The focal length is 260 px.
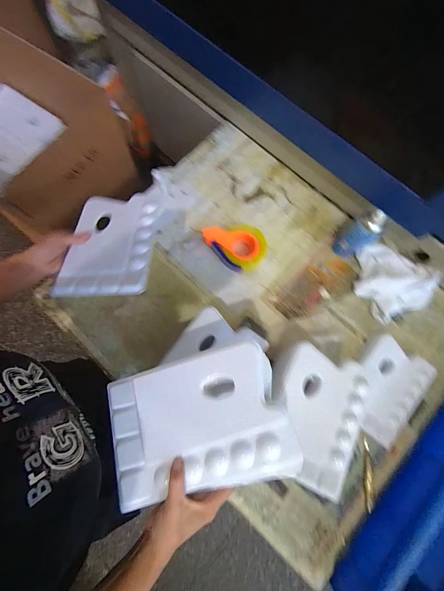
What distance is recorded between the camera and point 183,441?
13.83 inches

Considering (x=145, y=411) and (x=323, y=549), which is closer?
(x=145, y=411)

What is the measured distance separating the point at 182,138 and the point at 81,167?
91.2 centimetres

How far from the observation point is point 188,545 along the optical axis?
47.43 inches

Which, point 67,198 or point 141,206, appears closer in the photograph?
point 141,206

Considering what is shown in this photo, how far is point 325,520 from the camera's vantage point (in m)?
0.619

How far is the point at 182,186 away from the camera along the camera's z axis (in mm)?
809

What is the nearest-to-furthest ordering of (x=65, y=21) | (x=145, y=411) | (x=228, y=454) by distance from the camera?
(x=228, y=454)
(x=145, y=411)
(x=65, y=21)

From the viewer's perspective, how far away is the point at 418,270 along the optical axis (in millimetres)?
738

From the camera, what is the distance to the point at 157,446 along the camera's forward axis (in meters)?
0.354

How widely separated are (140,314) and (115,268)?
0.922 feet

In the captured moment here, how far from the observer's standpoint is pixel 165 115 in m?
1.261

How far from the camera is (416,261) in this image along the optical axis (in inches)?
29.20

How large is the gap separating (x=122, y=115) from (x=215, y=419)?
1566 millimetres

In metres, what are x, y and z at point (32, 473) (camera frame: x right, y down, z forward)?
(-0.161, 0.151, 0.224)

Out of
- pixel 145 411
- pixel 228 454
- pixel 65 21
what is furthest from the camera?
pixel 65 21

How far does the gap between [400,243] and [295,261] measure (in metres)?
0.279

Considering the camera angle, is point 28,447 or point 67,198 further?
point 67,198

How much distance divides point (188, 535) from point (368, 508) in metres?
0.522

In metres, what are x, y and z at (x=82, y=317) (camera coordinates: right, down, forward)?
(-0.378, 0.060, 0.715)

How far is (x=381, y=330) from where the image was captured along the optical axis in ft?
2.334

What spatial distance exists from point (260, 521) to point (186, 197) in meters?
0.867

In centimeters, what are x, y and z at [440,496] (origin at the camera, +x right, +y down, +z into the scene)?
(46.3, 42.5, 56.0)
